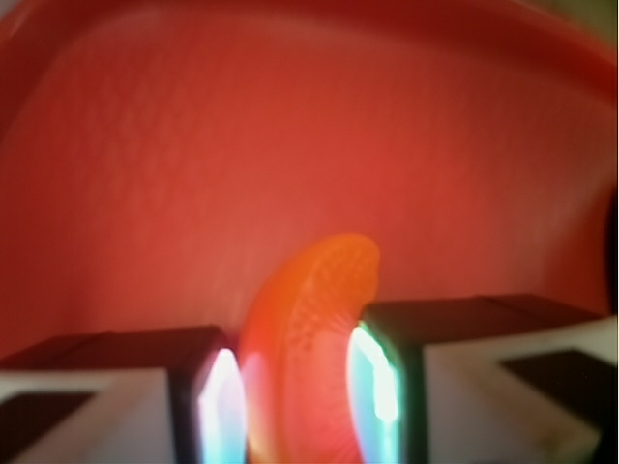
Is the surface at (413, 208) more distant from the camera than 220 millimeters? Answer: no
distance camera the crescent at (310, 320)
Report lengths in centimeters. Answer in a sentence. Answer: The distance between the lens and the crescent at (310, 320) is 7.2 centimeters.
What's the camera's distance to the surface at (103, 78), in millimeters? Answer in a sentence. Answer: The distance from the camera to the surface at (103, 78) is 98 millimeters.
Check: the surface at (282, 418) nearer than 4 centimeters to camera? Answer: no
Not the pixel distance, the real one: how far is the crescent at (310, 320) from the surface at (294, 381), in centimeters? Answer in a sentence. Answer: Measured in 3D, the distance from the crescent at (310, 320) to the surface at (294, 381) is 1.4 centimeters.
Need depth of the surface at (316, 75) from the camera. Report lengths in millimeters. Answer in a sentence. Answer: The surface at (316, 75) appears at a camera distance of 101 millimeters.
